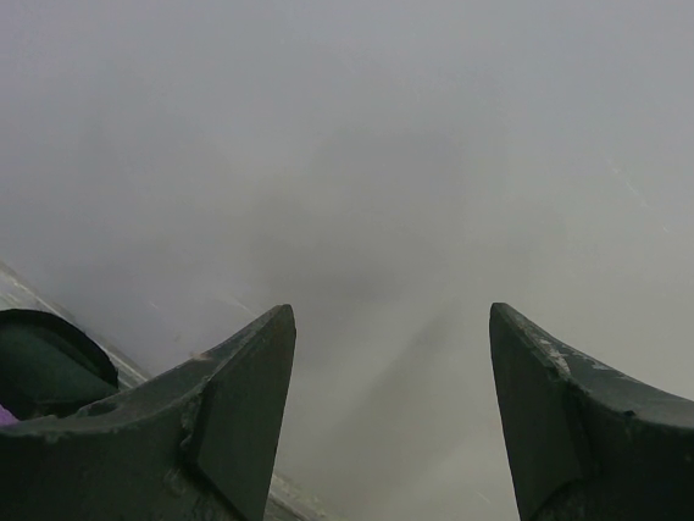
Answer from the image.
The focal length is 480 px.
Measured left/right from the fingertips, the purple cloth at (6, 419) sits 18 cm left.
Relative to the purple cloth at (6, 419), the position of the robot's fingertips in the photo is higher.
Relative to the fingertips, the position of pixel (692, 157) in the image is higher.
